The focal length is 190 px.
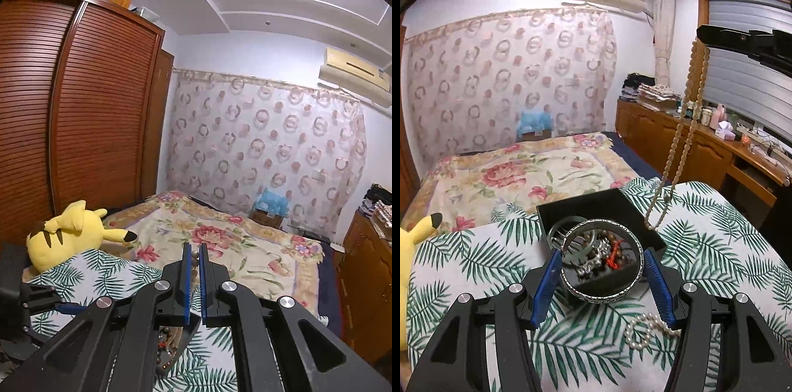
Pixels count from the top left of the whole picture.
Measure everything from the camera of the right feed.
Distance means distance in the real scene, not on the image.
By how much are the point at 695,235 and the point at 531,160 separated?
1.018m

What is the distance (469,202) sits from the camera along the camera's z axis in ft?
2.393

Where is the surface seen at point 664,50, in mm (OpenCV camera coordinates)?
(717, -1610, 1472)

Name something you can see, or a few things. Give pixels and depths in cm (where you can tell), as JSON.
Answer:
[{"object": "hanging bead strand", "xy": [676, 141]}, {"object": "box", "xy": [604, 208], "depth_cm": 29.3}]

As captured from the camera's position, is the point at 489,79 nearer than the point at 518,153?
No

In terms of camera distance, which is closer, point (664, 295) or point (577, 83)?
point (664, 295)

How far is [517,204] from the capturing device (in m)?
0.740

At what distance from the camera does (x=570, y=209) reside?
0.880 ft

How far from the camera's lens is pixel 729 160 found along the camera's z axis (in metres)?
0.994

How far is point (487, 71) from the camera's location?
1.254 m

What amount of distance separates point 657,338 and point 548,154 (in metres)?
1.153

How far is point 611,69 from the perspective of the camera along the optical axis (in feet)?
5.711

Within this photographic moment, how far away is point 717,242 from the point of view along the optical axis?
0.280 metres

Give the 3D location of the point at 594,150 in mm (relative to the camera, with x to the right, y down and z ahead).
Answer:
(-14, -307, 1241)

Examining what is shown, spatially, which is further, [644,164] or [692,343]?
[644,164]

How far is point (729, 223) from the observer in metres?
0.322

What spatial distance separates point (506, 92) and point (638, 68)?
59.82 inches

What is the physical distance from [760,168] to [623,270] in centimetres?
116.9
